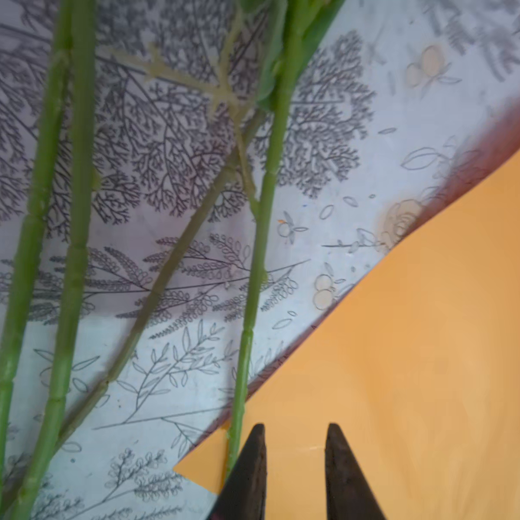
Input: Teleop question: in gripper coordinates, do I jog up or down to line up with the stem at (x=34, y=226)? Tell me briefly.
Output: It's up.
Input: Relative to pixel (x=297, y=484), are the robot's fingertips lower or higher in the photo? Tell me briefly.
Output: The robot's fingertips are higher in the photo.
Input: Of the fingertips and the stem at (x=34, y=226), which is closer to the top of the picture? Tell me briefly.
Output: The stem at (x=34, y=226) is nearer the top of the picture than the fingertips.
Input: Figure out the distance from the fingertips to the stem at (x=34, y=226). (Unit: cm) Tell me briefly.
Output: Close to 10.2 centimetres.
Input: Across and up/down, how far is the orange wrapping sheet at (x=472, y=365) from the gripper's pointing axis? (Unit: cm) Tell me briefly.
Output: Shift 11.6 centimetres right and 4.8 centimetres down.
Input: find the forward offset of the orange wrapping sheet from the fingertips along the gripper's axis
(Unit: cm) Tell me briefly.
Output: About 8.1 centimetres, forward only.
